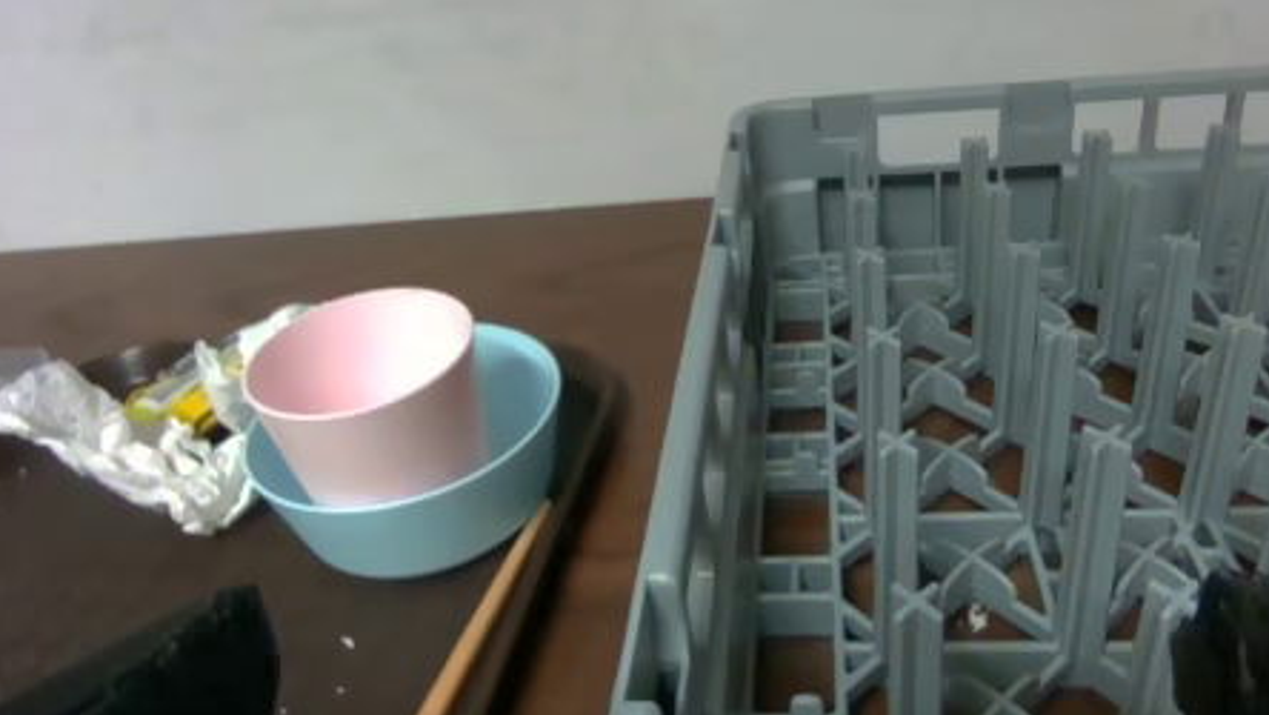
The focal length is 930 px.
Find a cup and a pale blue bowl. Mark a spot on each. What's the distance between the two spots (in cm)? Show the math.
Cup: pixel (341, 384), depth ≈ 33.6 cm
Pale blue bowl: pixel (418, 536), depth ≈ 31.2 cm
Offset across the image ≈ 6.1 cm
Depth offset = 33.6 - 31.2 = 2.4 cm
Straight-line distance = √(offset across the image² + depth offset²) = √(6.1² + 2.4²) = 6.6 cm
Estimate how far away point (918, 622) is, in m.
0.19
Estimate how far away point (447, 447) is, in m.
0.30
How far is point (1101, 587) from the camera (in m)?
0.25
